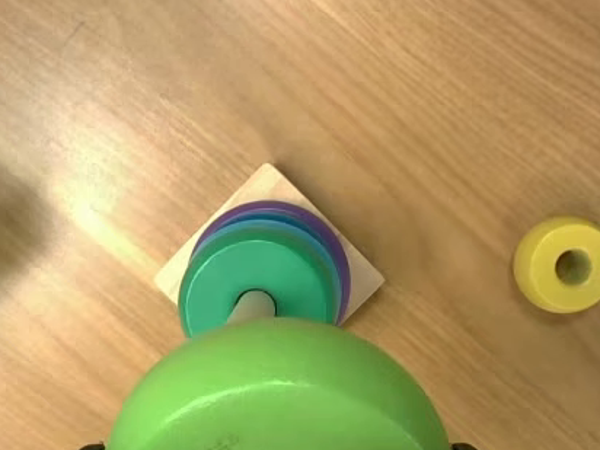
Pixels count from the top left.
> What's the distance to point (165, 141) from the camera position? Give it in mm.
297
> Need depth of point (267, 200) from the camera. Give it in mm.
270
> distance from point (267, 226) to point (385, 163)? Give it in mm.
102
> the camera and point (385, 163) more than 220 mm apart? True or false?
True
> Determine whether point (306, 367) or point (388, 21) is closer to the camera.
point (306, 367)
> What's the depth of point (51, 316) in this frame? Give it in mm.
299
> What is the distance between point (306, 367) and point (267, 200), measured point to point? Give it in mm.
199
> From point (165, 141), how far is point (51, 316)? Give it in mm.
113
